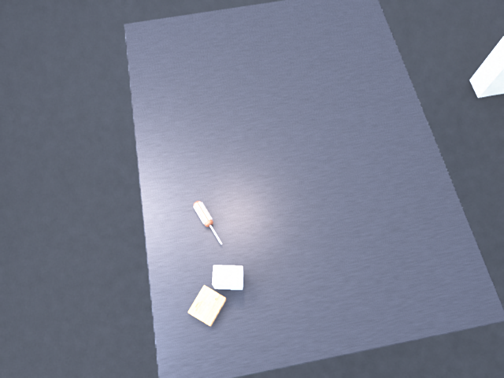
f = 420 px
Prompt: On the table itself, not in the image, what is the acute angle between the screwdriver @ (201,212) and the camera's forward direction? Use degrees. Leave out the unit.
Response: 31

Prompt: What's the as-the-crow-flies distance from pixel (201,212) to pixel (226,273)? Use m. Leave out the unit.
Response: 0.17

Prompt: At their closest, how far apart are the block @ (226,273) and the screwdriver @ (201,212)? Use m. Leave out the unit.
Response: 0.06

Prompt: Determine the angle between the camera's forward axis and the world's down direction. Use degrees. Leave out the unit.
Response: 22

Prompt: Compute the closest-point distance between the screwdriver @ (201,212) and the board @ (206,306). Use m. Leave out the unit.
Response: 0.10

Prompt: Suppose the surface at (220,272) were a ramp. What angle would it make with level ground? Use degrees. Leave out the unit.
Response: 0

